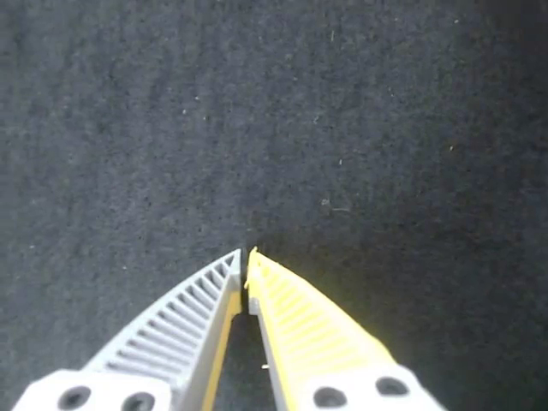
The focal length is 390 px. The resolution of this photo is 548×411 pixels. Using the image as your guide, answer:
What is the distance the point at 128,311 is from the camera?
5.32 inches

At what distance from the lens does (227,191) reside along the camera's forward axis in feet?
0.444

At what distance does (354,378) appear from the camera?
0.249 ft

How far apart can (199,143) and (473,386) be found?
0.121 metres

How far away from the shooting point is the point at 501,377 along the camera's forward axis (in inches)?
4.91

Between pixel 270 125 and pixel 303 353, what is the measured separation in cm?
7.8

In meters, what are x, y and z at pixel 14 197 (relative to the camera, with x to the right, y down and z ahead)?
(-0.090, -0.001, 0.141)

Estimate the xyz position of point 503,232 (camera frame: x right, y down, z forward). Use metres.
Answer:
(0.078, 0.010, 0.128)

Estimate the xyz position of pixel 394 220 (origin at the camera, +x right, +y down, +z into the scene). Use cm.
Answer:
(4.4, 0.7, 13.0)

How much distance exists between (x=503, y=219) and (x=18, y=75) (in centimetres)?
17.8

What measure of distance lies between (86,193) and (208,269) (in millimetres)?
58

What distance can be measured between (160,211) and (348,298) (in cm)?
7.1

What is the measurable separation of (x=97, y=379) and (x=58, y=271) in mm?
77

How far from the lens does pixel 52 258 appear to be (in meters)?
0.139

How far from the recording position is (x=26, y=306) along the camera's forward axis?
0.138m

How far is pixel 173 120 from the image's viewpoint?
13.8 cm

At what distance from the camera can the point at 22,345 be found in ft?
0.451

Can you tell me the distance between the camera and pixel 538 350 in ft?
0.408
